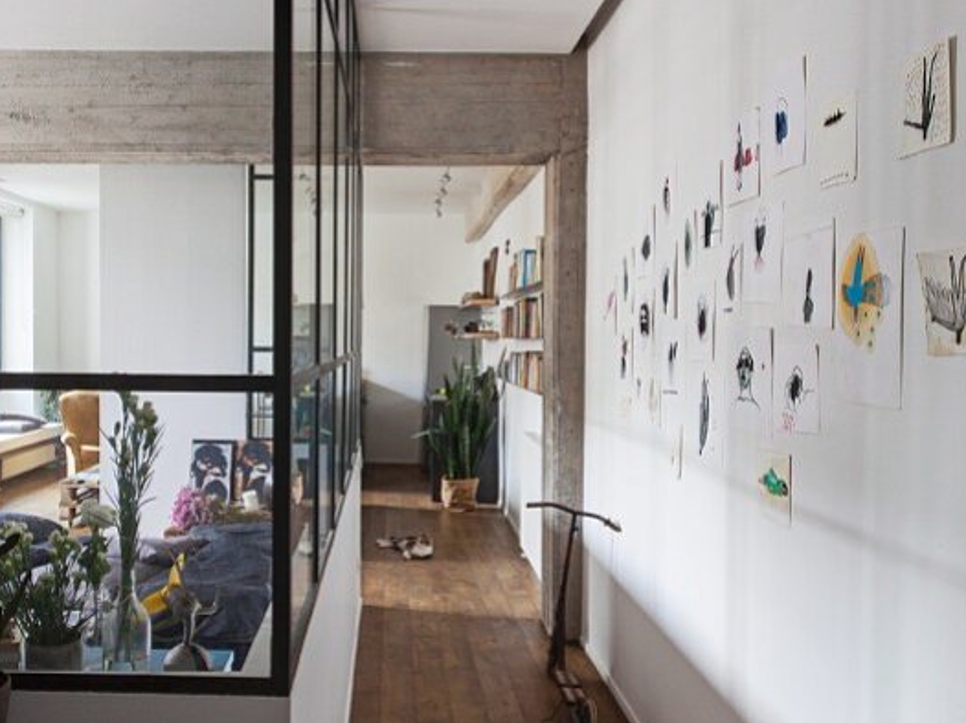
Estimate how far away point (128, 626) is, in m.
1.724
